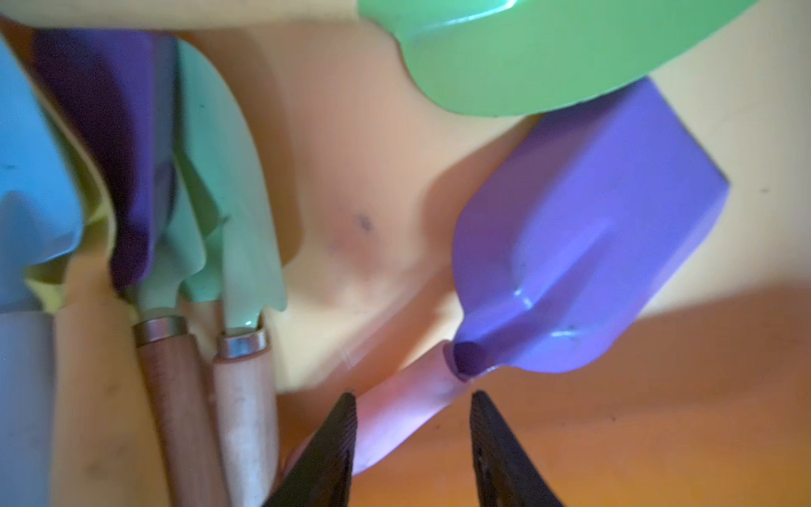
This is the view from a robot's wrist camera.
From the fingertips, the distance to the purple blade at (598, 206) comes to 8 cm.
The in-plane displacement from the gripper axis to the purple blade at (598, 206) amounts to 6 cm to the right and 6 cm up.
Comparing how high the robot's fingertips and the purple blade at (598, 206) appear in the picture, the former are lower.
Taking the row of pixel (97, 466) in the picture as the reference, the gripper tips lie above it.
